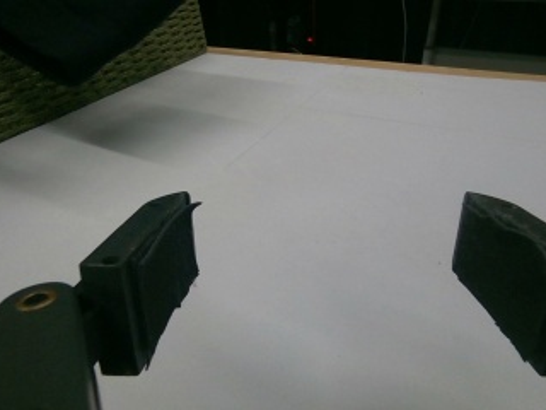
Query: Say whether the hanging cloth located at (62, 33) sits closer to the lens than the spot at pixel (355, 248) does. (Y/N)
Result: N.
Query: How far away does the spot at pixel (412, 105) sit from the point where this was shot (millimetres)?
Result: 370mm.
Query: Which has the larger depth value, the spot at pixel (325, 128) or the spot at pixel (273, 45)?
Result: The spot at pixel (273, 45).
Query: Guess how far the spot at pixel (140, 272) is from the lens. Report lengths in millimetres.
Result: 72mm.
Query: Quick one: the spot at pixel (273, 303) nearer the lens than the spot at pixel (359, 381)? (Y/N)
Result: N.
